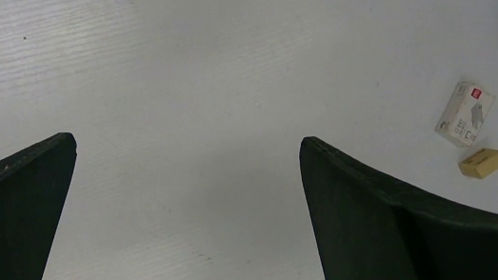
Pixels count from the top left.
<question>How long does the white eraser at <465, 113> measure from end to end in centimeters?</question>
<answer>5.7</answer>
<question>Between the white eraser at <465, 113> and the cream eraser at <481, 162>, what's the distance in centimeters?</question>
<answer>4.7</answer>
